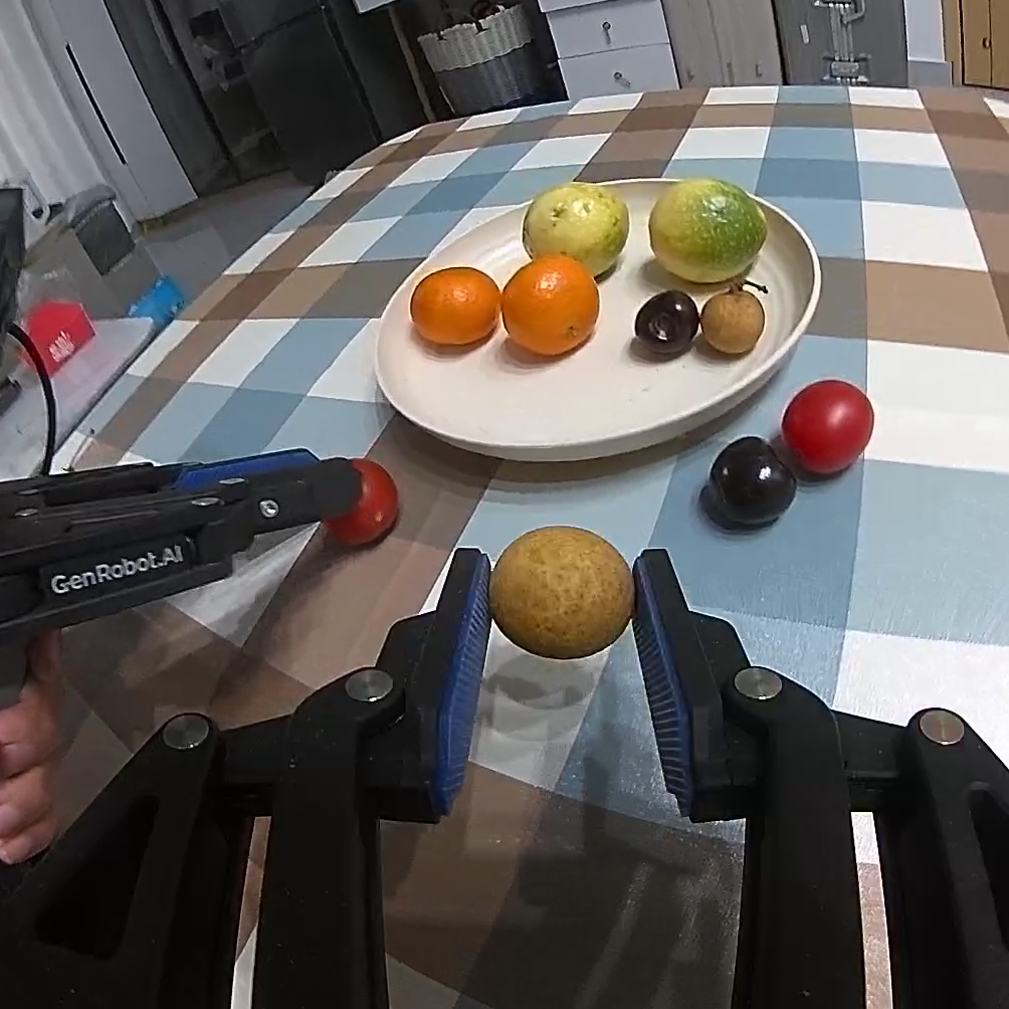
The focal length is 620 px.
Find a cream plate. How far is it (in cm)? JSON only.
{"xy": [599, 401], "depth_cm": 24.2}
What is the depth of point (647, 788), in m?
0.139
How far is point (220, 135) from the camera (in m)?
2.321
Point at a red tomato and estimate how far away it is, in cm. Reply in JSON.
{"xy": [828, 424], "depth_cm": 17.9}
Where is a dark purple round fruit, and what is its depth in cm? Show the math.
Location: (666, 325)
Edges: (667, 290), (667, 358)
Size in pixels = 358 - 290 = 68 px
Physical size ≈ 2.7 cm
Distance from the camera = focal length * physical size / size in pixels = 620 * 2.7 / 68 = 24.6 cm
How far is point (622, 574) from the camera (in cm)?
11.5
